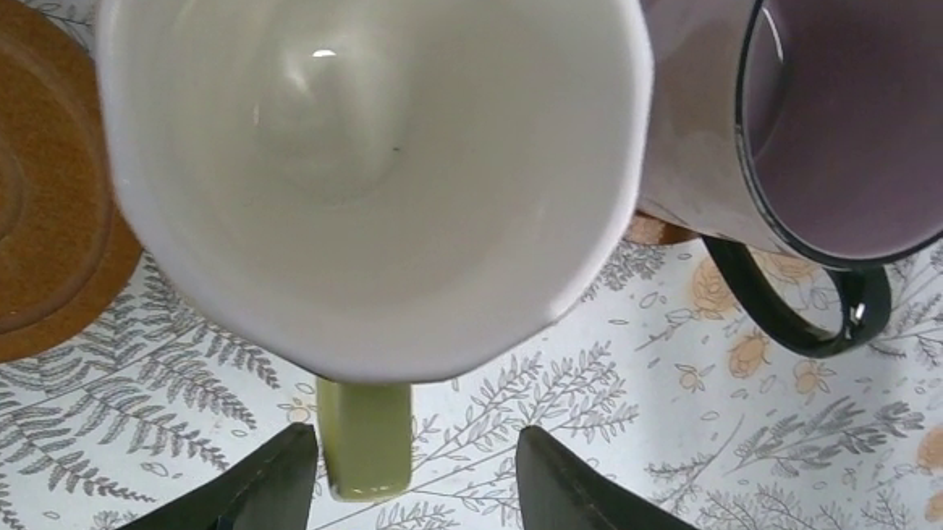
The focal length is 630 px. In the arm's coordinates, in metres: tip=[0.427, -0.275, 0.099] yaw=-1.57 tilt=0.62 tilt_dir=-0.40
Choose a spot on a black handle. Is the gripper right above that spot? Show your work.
Black handle: pixel (866, 298)
Where the gripper would land: (353, 335)
Error right in the image ≈ 0.126 m
Error up in the image ≈ 0.028 m
Image right, in the arm's axes = (cos(yaw), sin(yaw)) = (cos(-1.57), sin(-1.57)) = (0.001, -1.000)
Image up, in the arm's axes = (-sin(yaw), cos(yaw)) = (1.000, 0.001)
Move = error right * image right + error up * image up = 0.126 * (0.001, -1.000) + 0.028 * (1.000, 0.001) = (0.028, -0.126) m
Goal = tip + move = (0.427, -0.275) + (0.028, -0.126) = (0.455, -0.401) m
Distance to move = sqrt(0.028^2 + (-0.126)^2) = 0.129 m
Lined up (within 0.02 m)? 0.129 >= 0.02, so no
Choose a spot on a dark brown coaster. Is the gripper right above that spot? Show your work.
Dark brown coaster: pixel (25, 249)
Where the gripper would land: (353, 335)
Error right in the image ≈ -0.099 m
Error up in the image ≈ 0.036 m
Image right, in the arm's axes = (cos(yaw), sin(yaw)) = (cos(-1.57), sin(-1.57)) = (0.001, -1.000)
Image up, in the arm's axes = (-sin(yaw), cos(yaw)) = (1.000, 0.001)
Move = error right * image right + error up * image up = -0.099 * (0.001, -1.000) + 0.036 * (1.000, 0.001) = (0.036, 0.099) m
Goal = tip + move = (0.427, -0.275) + (0.036, 0.099) = (0.463, -0.176) m
Distance to move = sqrt(0.036^2 + 0.099^2) = 0.105 m
Lined up (within 0.02 m)? 0.105 >= 0.02, so no
